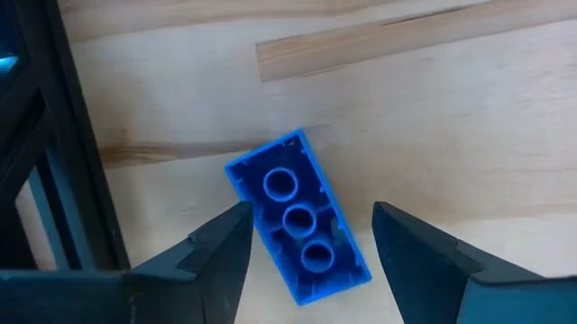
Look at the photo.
Lateral offset direction of the black frame rail seen at 68,135 relative to the TCP: left or right?
Left, that's it.

Need the left-right offset of the blue block seen at 297,216 wrt the fingertips.
Probably 0.008 m to the left.

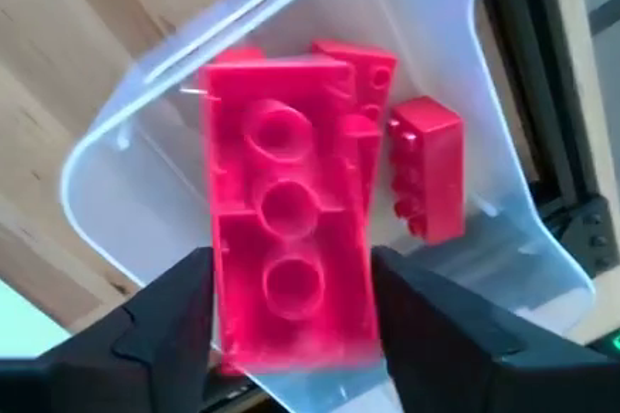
Need the left-right offset of the red brick seen at 287,264 wrt the fingertips.
Probably 0.003 m to the left.

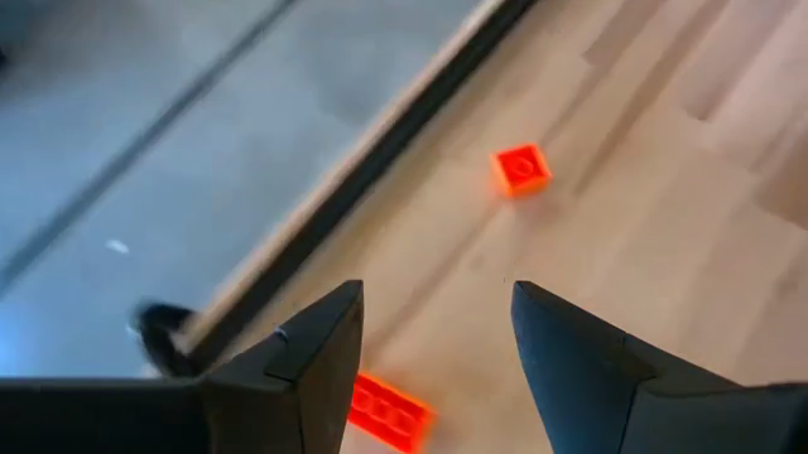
Need the left-right offset of the red block seen at 385,411 wrt the fingertips.
Probably 0.024 m to the left.

